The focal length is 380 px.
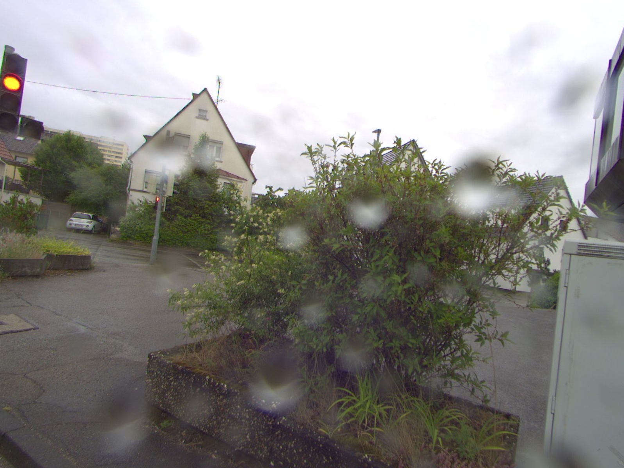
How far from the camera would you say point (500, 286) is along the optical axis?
2.38 meters

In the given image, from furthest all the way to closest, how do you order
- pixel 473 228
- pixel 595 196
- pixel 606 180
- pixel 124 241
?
pixel 124 241 > pixel 595 196 > pixel 606 180 > pixel 473 228

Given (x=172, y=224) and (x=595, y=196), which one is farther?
(x=172, y=224)

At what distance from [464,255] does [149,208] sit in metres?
25.2

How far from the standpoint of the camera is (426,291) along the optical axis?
2.19m

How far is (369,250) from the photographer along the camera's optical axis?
7.80 feet

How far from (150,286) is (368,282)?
660cm

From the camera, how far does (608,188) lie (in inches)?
381

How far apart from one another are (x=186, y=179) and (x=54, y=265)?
18.1m

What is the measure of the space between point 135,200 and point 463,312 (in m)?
27.6

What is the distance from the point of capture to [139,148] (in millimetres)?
26743

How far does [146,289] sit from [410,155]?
6.78 m

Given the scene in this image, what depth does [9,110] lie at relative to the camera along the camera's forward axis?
224 inches

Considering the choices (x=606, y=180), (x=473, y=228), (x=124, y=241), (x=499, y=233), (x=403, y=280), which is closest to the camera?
(x=403, y=280)

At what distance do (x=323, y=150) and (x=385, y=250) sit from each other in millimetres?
805

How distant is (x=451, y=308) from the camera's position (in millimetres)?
2759

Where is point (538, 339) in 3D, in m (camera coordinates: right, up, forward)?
(4.01, -1.79, 6.62)

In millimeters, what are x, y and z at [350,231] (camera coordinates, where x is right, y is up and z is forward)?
(239, 12, 2349)

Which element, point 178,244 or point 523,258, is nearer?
point 523,258

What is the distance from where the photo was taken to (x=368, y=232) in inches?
97.1

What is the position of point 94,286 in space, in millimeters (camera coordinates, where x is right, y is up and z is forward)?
(-4076, -949, 7371)

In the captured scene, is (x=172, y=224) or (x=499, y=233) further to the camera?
(x=172, y=224)

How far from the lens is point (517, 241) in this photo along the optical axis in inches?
90.1
